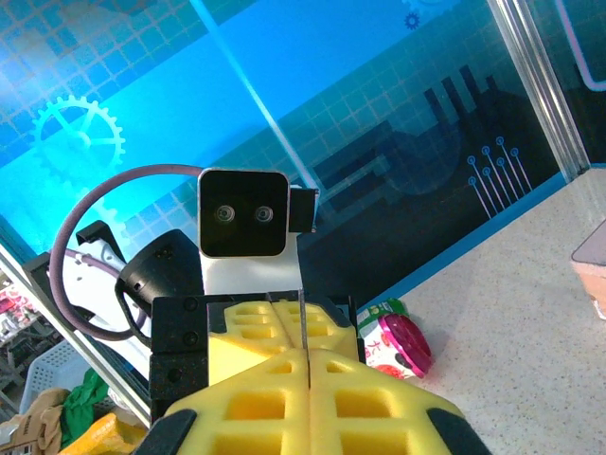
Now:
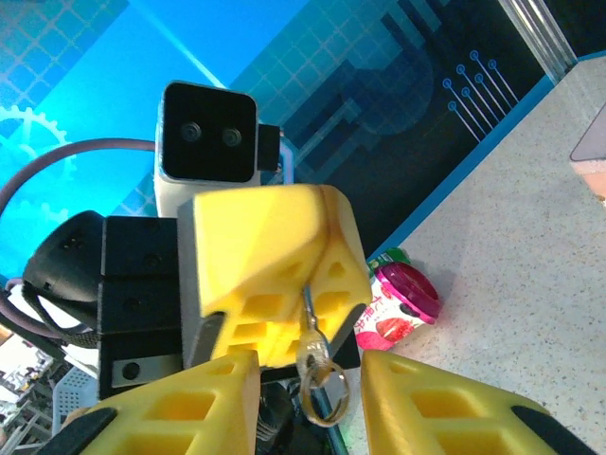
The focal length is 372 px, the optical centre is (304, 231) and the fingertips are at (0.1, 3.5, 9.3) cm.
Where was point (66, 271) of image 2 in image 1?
[156, 277]
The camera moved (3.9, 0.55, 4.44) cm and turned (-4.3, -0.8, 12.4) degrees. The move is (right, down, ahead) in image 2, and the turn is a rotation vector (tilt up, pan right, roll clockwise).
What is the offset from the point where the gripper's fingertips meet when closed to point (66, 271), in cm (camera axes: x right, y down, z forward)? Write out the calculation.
Same point in image 1: (156, 277)
Lens distortion: small
With the camera's turn undone = (156, 277) rotated by (4.3, 0.8, -12.4) degrees = (173, 279)
Disparity in x = 173 - 66 = 107 px
Pixels from centre = 173 - 304 = -131 px
Depth = (focal length × move right - pixels from centre × move ahead) / disparity = (372 × 3.9 - (-131) × 4.44) / 107 = (1450.8 - (-581.64)) / 107 = 2032.44 / 107 = 19.0 cm
Right of the camera ≈ -12.3 cm
Down from the camera ≈ 2.1 cm
From the fingertips = (right, down, depth) - fingertips = (-12.3, 2.1, 19.0) - (0.1, 3.5, 9.3) = (-12.4, -1.4, 9.7) cm
Between the fingers? no
